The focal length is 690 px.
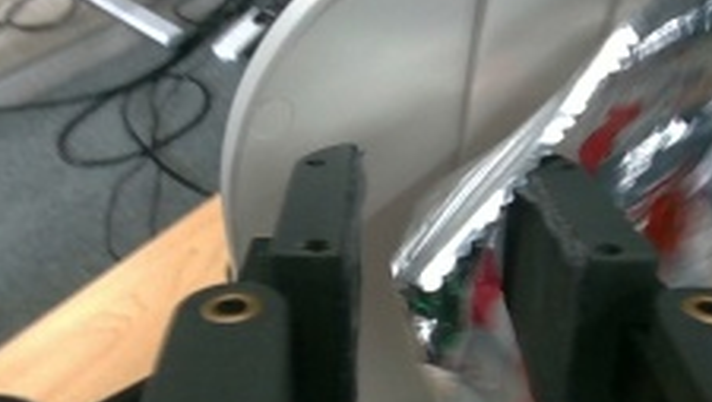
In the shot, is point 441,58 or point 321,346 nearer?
point 321,346

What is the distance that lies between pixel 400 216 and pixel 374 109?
27mm

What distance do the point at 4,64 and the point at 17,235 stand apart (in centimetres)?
61.0

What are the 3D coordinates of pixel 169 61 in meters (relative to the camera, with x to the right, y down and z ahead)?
(-0.472, -0.354, 1.781)

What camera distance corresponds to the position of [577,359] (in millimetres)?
82

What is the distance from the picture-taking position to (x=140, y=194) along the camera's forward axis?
57.34 inches

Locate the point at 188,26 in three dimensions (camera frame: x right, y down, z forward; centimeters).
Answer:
(-44.7, -46.6, 187.5)

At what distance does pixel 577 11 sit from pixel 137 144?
5.028 ft

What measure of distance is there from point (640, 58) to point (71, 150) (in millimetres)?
1594

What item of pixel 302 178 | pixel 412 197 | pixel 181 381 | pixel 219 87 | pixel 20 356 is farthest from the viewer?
pixel 219 87

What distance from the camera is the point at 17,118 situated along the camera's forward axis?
1.62m

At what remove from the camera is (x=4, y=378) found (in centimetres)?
45.9

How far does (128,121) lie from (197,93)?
0.583 feet

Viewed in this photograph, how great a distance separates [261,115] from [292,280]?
0.04m

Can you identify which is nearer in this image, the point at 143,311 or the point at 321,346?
the point at 321,346

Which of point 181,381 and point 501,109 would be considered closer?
point 181,381

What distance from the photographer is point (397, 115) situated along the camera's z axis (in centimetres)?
12.3

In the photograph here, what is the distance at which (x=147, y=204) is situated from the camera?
56.62 inches

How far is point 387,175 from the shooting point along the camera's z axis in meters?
0.13

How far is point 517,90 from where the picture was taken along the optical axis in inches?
5.29

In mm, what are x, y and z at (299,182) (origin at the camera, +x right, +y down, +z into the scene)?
(-9, -3, 106)

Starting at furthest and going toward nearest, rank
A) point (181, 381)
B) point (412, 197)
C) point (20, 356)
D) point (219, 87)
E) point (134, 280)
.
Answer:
point (219, 87)
point (134, 280)
point (20, 356)
point (412, 197)
point (181, 381)

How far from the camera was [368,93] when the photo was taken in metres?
0.12
